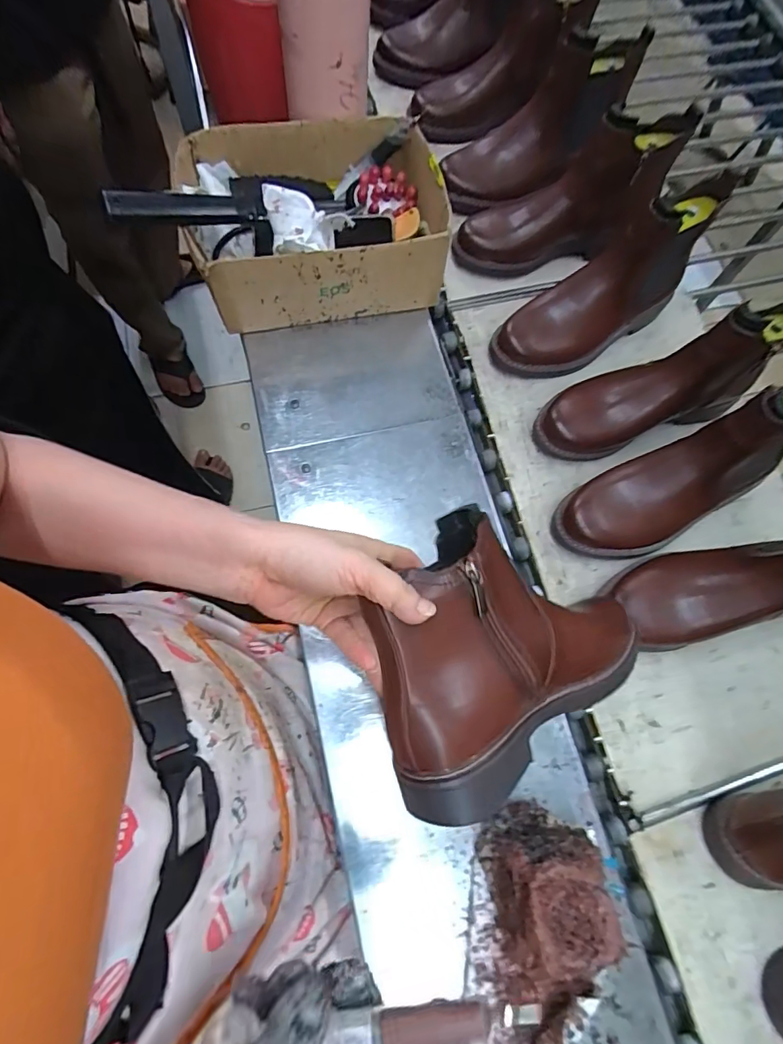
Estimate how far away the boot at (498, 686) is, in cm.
38.6
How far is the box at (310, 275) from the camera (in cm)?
59.9
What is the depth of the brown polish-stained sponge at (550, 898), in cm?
39.3
